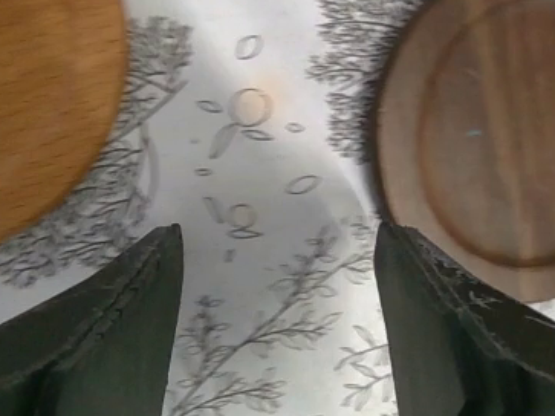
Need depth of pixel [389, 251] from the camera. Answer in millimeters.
140 mm
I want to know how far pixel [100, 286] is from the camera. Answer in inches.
4.0 in
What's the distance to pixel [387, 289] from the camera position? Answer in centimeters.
14.4 cm
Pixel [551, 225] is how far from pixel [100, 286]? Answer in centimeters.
12.3 cm
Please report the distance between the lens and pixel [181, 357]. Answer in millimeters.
160 mm
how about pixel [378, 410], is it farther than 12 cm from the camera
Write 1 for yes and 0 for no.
1
